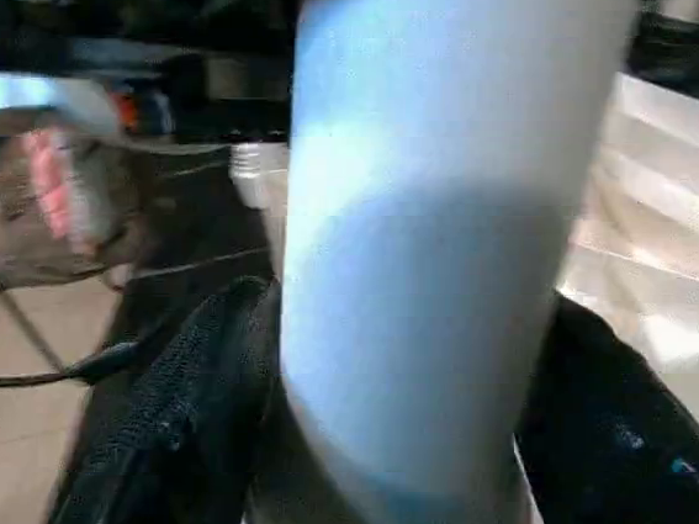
**Tell me the distance between the camera and the point at [361, 459]. Answer in a sentence.**
In this image, the depth of the point at [361, 459] is roughly 0.068 m.

**From the point at [319, 170], how far is the leg at [445, 244]? Answer in a sentence.**
The real-world distance between the point at [319, 170] and the leg at [445, 244] is approximately 0.018 m.

**What distance separates the point at [319, 170] from the camera? Answer in a sentence.**
From where the picture was taken, the point at [319, 170] is about 0.061 m away.

**For this image, determine the depth of the point at [291, 492]. Tell me briefly.**
The camera depth at the point at [291, 492] is 0.073 m.

**how far is the point at [361, 459] from the point at [376, 138] in real life
Answer in a sentence.**
The distance from the point at [376, 138] to the point at [361, 459] is 0.044 m.

**What depth does the camera see the leg at [445, 244] at? Answer in a sentence.**
Along the camera's viewing axis, the leg at [445, 244] is 0.059 m out.

**Find the distance between the point at [327, 281] and the camera. Answer in a sentence.**
The point at [327, 281] lies at roughly 0.064 m from the camera.

